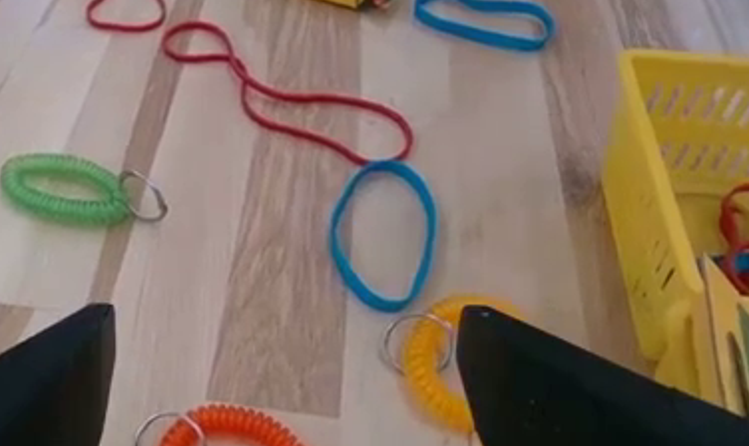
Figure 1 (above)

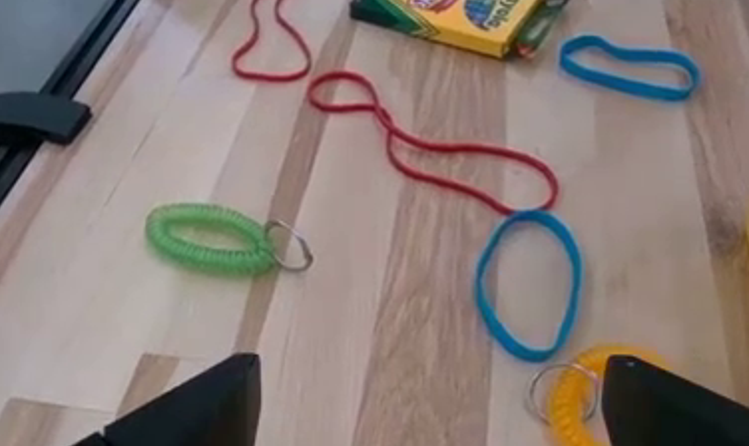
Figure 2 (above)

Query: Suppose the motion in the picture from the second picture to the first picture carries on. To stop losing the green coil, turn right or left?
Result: left
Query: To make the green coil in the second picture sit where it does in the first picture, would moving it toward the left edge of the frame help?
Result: yes
